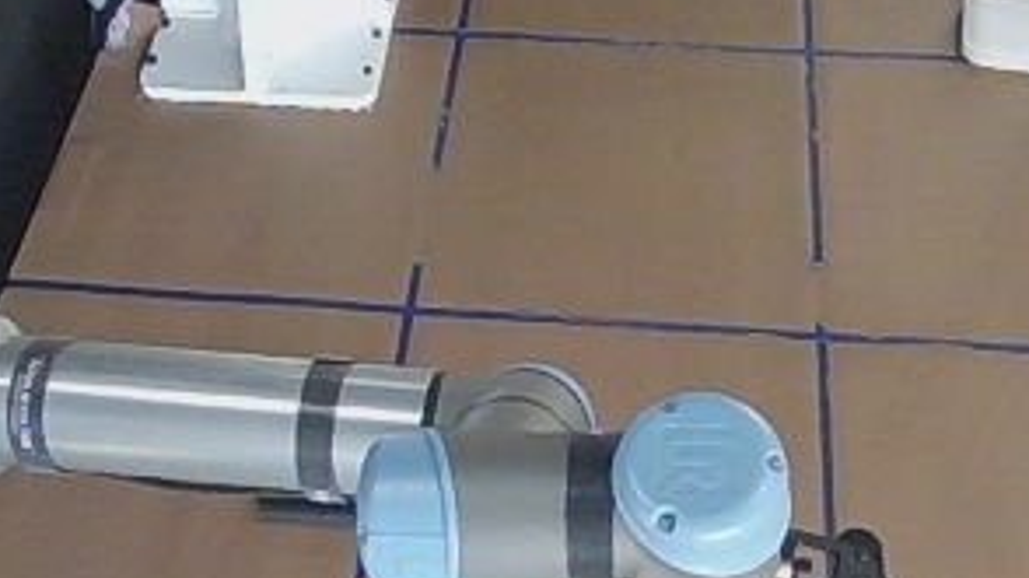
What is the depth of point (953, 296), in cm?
126.6
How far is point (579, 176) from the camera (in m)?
1.356
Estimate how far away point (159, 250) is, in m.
1.301
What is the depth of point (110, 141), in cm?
138.4
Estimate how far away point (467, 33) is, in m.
1.487
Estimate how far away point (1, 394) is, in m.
0.714
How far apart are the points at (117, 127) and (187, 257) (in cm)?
20.8
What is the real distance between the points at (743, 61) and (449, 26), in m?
0.341
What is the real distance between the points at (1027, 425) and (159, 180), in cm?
89.9
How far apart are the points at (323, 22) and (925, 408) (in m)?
0.764
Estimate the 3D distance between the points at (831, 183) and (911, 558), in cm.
43.3
